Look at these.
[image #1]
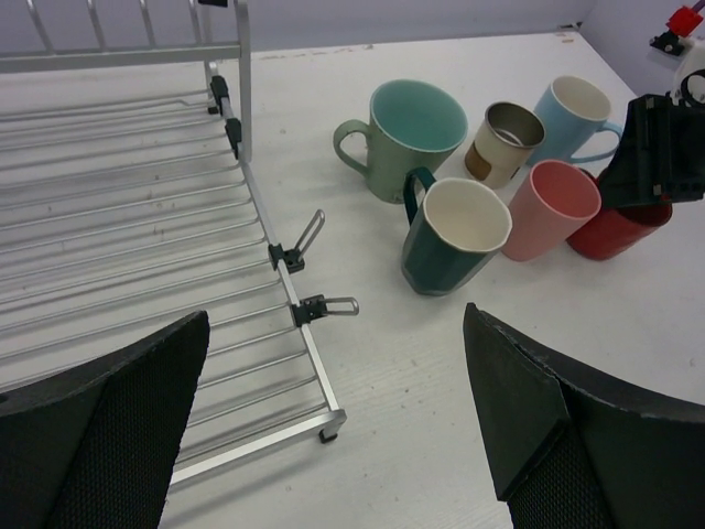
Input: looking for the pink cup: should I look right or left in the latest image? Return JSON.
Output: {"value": "right"}
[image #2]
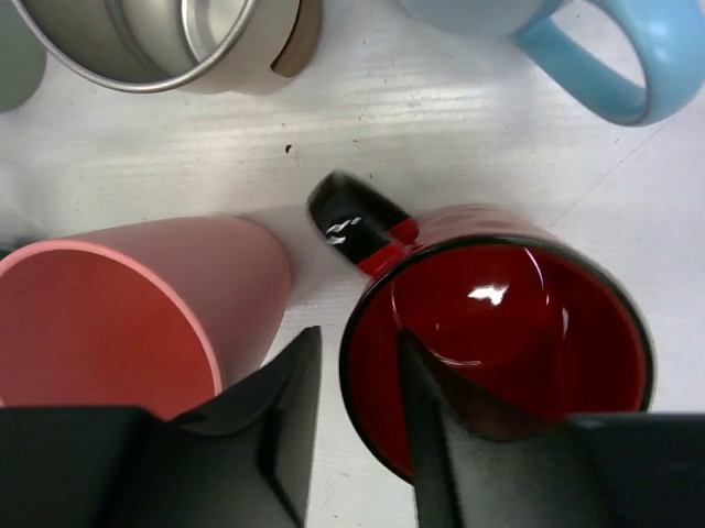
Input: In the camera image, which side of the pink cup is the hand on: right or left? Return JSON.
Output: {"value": "right"}
